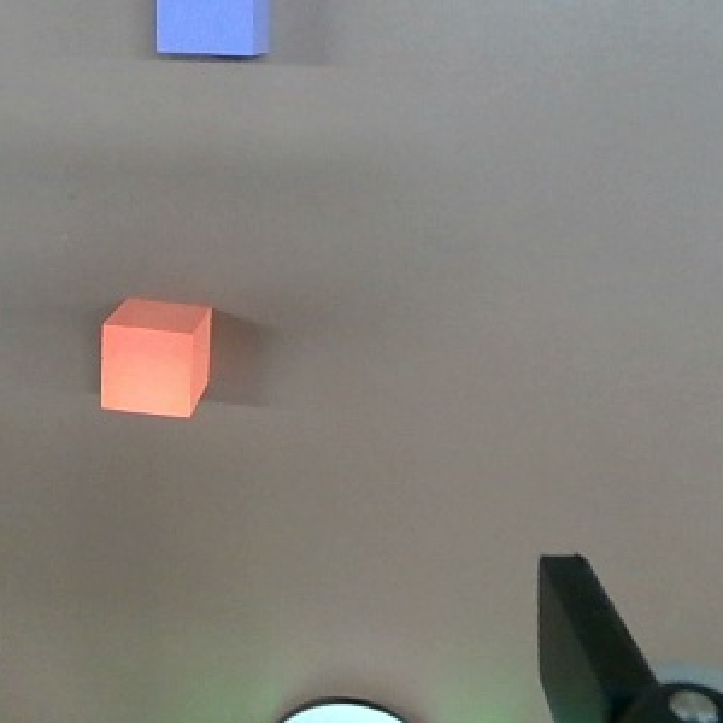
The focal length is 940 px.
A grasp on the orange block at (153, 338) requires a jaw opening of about 7 cm.
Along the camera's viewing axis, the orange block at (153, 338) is 62 cm out.
